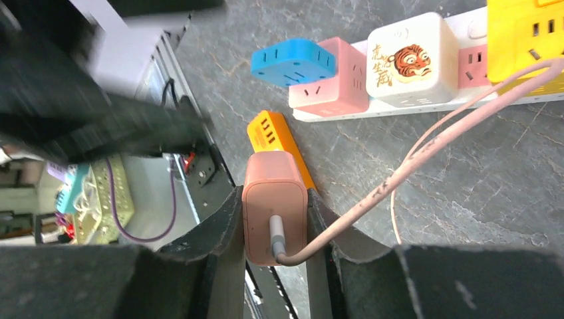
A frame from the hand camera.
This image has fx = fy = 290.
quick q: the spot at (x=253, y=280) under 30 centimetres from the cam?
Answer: nope
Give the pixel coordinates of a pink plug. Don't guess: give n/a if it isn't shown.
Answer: (x=274, y=199)
